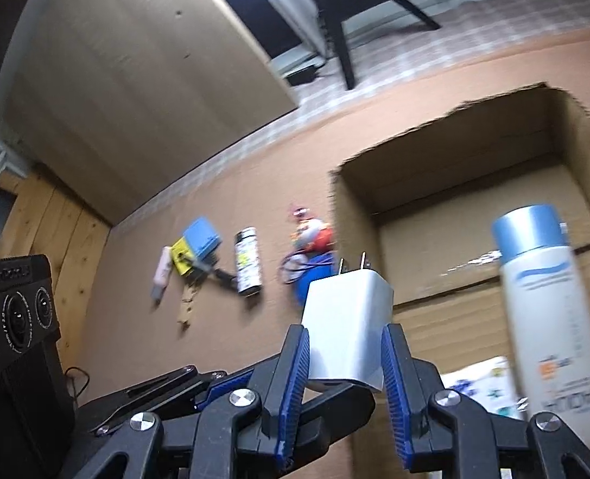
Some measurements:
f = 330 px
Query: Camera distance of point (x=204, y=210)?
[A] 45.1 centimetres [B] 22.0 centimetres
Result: [A]
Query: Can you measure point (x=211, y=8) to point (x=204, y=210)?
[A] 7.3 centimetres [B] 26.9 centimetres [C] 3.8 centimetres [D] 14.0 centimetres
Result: [B]
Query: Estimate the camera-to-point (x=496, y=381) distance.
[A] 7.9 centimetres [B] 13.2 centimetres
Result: [B]
